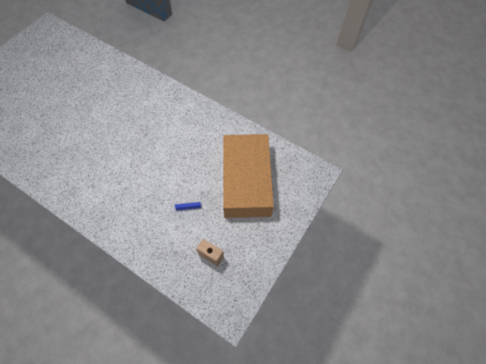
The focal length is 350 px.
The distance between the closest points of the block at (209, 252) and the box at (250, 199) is 3.8 inches.
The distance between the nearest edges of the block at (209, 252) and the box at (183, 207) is 4.5 inches.
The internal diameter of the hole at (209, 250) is 0.6 inches.
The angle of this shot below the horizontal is 63 degrees.
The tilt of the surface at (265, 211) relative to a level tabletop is 90 degrees.
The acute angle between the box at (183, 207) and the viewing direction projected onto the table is 82 degrees.
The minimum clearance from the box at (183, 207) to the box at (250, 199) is 2.7 inches.
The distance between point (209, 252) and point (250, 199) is 7.2 inches.
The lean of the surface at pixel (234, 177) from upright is 90 degrees.
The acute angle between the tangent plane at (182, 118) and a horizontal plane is 0 degrees.
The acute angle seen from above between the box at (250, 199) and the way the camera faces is 2 degrees.
